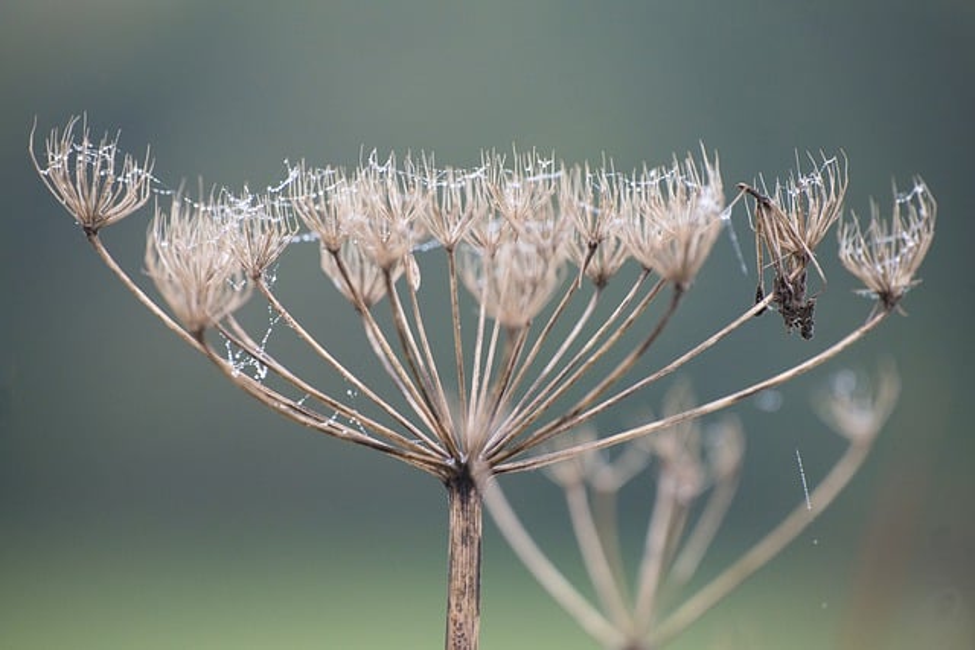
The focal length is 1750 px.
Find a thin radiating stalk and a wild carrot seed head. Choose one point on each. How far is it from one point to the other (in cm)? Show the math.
Thin radiating stalk: at (696, 411), depth: about 22.0 cm
Wild carrot seed head: at (93, 177), depth: about 25.0 cm
Gap in the image plane: about 8.9 cm
Depth gap = 25.0 - 22.0 = 3.0 cm
Straight-line distance = sqrt(gap in the image plane^2 + depth gap^2) = sqrt(8.9^2 + 3.0^2) = 9.4 cm
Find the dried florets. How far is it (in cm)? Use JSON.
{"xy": [195, 264], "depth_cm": 22.6}
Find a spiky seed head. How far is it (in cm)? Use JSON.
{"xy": [674, 218], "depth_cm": 22.7}
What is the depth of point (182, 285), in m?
0.223
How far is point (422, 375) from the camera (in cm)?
23.1
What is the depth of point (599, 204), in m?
0.242
